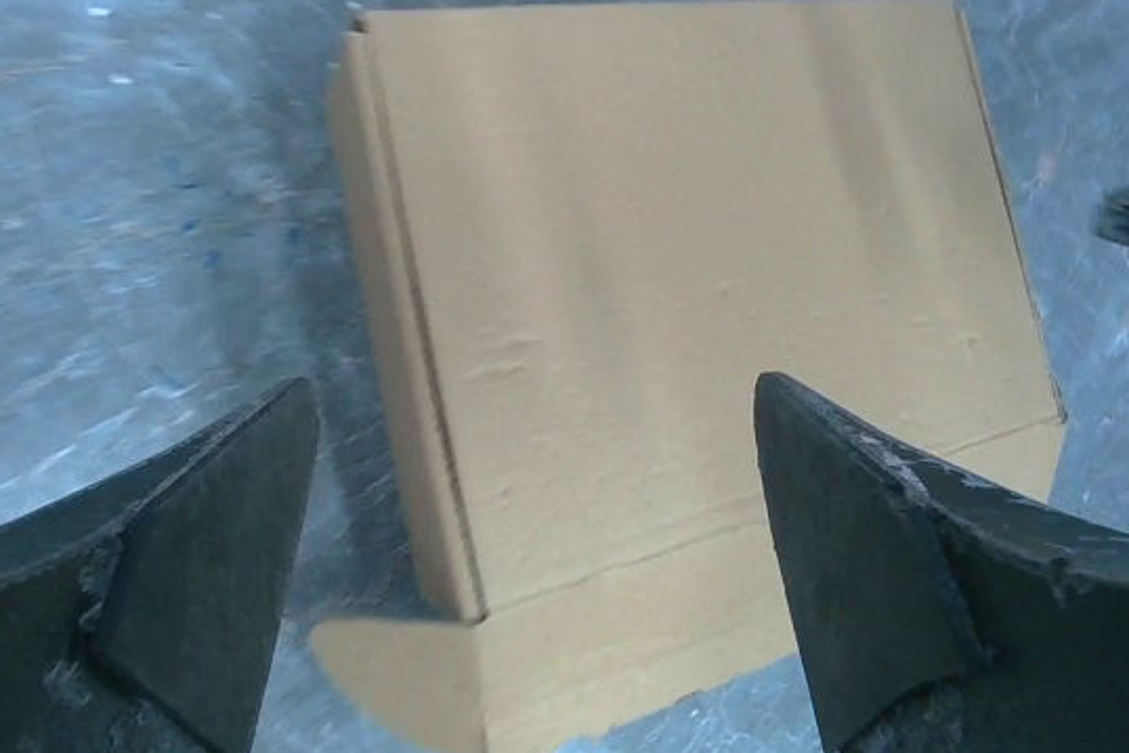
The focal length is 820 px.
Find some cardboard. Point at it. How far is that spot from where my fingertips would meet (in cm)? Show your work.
Where the fingertips would meet: pixel (524, 394), depth ≈ 14.9 cm
Cardboard: pixel (624, 210), depth ≈ 26.6 cm
Ahead = object depth - fingertip depth = 26.6 - 14.9 = 11.7 cm
Right of the fingertips ≈ 3.0 cm
Down from the fingertips ≈ -4.4 cm
Straight-line distance = √(ahead² + right² + down²) = √(11.7² + 3.0² + (-4.4)²) = 12.9 cm
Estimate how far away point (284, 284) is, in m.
0.284
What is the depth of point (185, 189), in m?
0.276
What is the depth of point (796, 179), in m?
0.295
